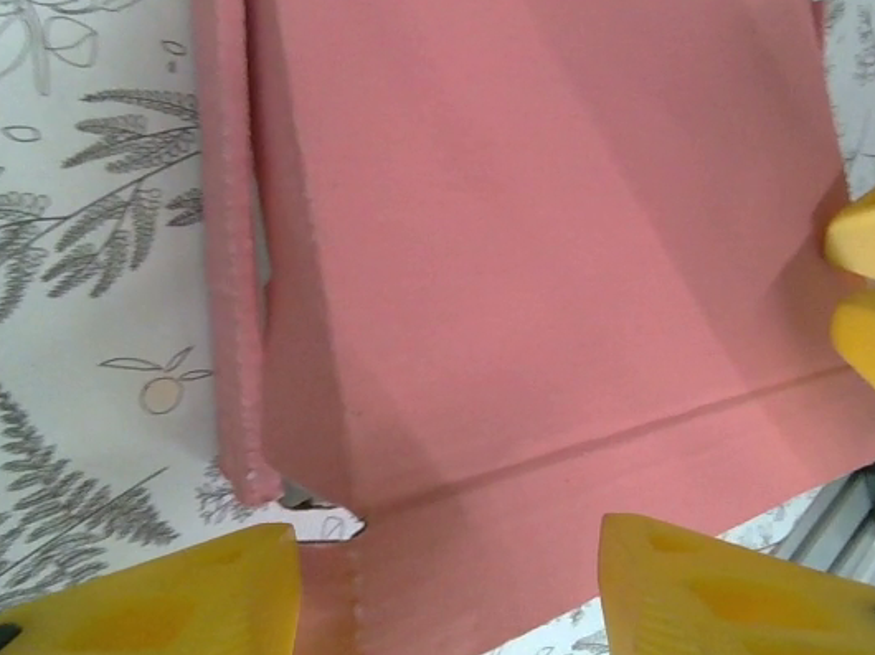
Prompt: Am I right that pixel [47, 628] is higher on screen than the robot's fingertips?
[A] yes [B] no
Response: B

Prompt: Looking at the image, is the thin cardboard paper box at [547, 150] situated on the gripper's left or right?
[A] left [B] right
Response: B

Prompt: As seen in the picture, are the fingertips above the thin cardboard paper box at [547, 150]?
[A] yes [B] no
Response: B

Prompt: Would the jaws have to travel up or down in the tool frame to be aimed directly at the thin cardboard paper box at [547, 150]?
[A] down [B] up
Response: B

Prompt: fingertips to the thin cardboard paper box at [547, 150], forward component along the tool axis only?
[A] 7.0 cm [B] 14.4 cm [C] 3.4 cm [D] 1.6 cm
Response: A

